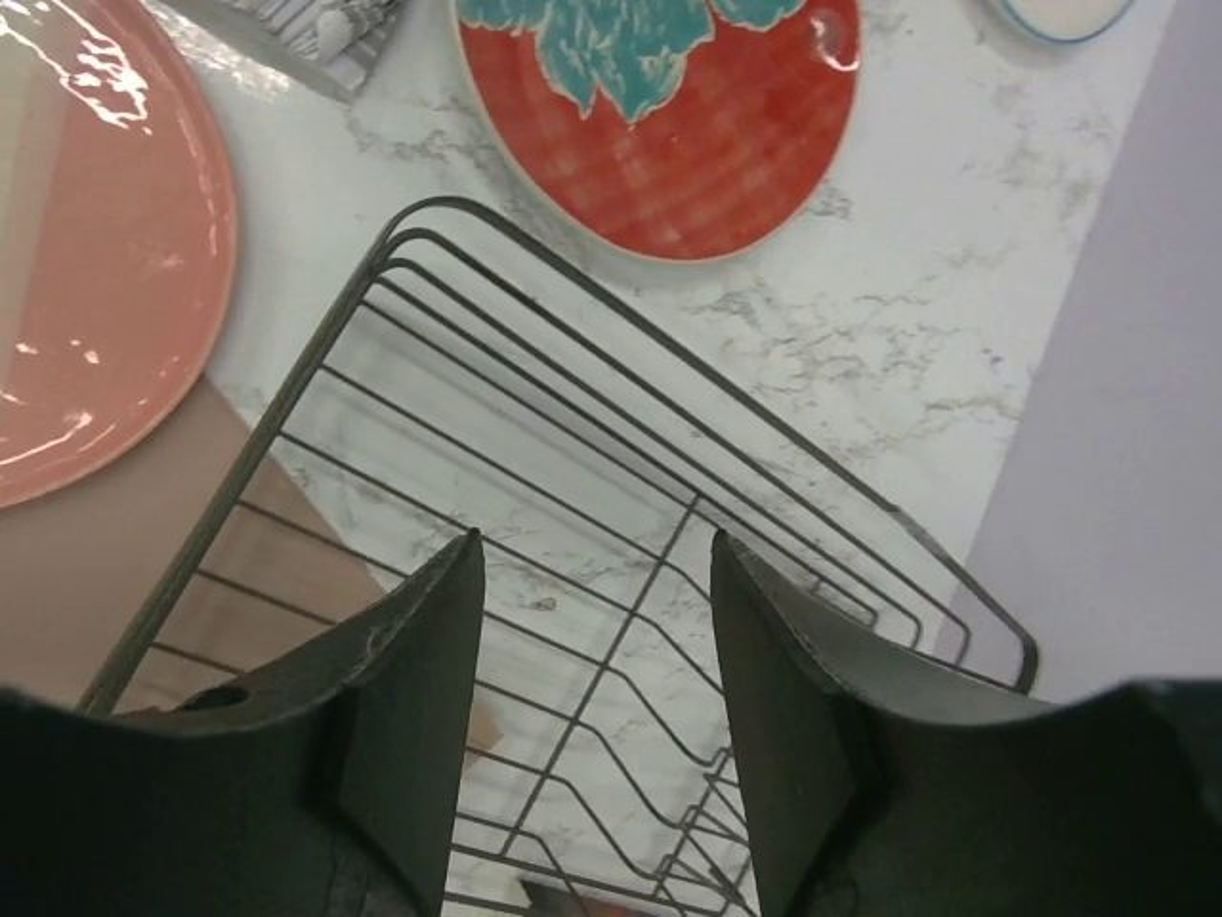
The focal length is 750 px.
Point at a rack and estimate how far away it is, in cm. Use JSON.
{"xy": [478, 383], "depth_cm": 34.5}
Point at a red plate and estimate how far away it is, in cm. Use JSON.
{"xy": [690, 182], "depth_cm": 36.3}
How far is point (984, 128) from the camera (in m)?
0.47
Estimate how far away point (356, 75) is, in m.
0.29
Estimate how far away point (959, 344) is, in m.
0.50
